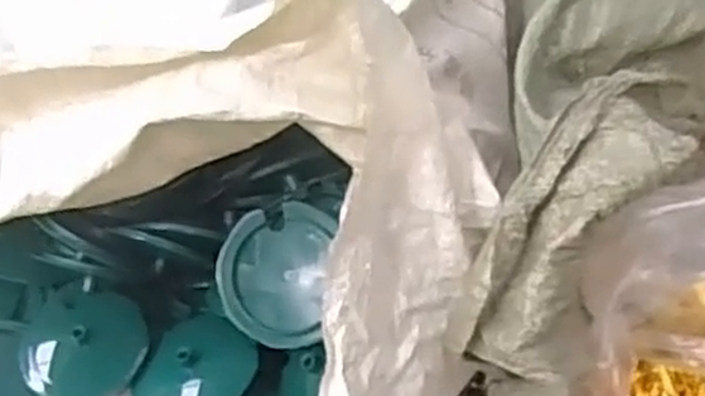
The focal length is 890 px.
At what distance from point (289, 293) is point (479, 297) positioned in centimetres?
10.9

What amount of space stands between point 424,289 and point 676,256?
116mm

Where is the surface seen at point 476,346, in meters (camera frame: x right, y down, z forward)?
(0.056, 0.071, 0.435)

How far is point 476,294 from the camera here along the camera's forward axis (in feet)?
1.43

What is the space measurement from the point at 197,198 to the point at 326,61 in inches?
5.49

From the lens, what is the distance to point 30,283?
1.803 feet

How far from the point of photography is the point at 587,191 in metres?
0.42

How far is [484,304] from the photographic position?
0.45 m

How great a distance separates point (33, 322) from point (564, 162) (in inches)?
12.50

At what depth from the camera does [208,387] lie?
53.5cm

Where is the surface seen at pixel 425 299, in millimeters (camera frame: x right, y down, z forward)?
(34, 51, 450)

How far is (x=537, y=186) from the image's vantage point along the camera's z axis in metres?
0.44

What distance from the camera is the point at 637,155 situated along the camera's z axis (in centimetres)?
42.7

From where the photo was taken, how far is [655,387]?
0.50 meters

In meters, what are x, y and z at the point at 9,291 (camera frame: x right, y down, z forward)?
(-0.222, 0.061, 0.546)

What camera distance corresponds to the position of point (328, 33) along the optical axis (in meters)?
0.48
